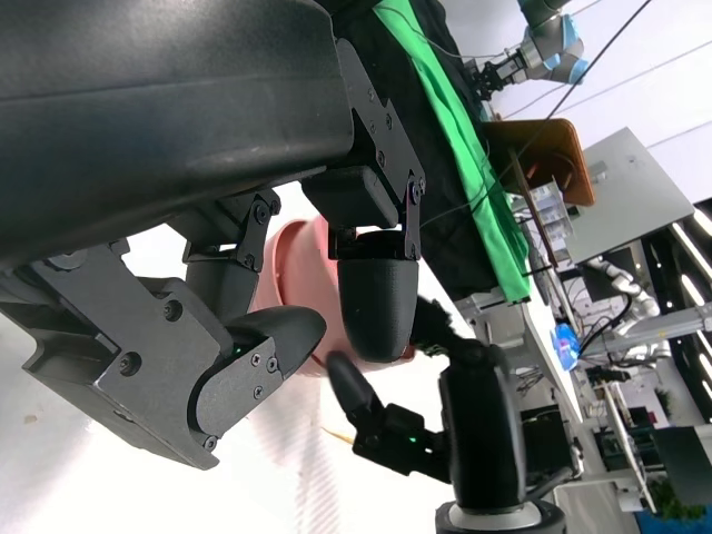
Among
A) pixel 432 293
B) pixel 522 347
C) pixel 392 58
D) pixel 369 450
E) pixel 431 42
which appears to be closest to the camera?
pixel 369 450

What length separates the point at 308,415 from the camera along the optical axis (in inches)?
13.44

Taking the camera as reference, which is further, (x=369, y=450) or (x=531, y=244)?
(x=531, y=244)

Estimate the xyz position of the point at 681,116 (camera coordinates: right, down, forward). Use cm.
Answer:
(149.0, -70.5, 203.8)

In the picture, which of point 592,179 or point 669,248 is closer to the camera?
point 592,179

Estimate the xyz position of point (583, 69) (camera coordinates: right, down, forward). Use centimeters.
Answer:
(70.4, -62.9, 139.1)

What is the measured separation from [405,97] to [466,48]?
3.846ft

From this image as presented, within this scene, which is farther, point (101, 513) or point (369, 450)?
point (369, 450)

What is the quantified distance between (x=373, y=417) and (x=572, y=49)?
1.47m

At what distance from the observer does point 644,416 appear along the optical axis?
4126 mm

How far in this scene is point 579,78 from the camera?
4.490ft

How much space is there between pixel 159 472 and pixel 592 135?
240.7 centimetres

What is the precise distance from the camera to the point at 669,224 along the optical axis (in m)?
1.33

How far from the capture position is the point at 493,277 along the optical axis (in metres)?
1.12

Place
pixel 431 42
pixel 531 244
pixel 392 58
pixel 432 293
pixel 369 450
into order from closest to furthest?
1. pixel 369 450
2. pixel 432 293
3. pixel 392 58
4. pixel 431 42
5. pixel 531 244

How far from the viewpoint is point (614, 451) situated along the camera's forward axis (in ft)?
12.17

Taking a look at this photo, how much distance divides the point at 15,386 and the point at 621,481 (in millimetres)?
4366

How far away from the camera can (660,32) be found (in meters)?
1.84

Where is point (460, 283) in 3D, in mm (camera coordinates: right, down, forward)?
(254, 42, 1147)

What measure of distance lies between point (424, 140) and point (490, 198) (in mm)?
240

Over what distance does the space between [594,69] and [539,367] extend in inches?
55.87

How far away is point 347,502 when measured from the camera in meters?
0.34

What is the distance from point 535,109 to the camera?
1.94 metres
